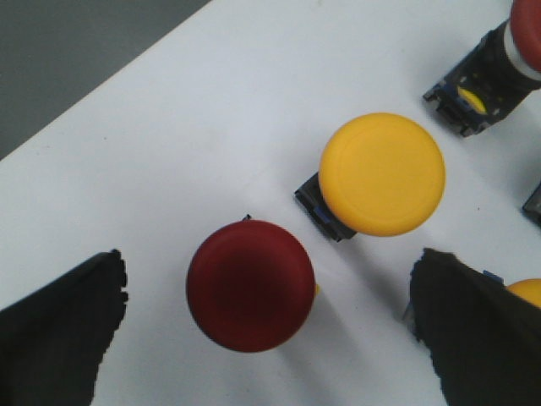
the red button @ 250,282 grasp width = 38 mm
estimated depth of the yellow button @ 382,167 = 126 mm
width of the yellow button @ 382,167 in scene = 38 mm
